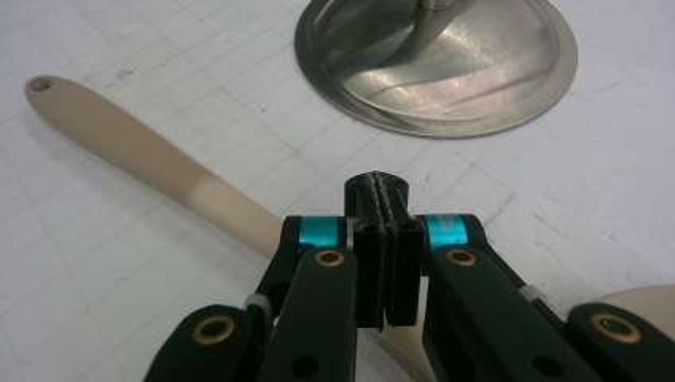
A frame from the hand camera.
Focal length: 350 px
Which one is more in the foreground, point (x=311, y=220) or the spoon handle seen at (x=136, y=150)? point (x=311, y=220)
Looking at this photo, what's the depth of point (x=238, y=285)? roughly 12.1 centimetres
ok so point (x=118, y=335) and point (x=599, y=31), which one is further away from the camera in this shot point (x=599, y=31)
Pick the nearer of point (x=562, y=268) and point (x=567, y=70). point (x=562, y=268)
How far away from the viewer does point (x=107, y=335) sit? roughly 11.5 centimetres
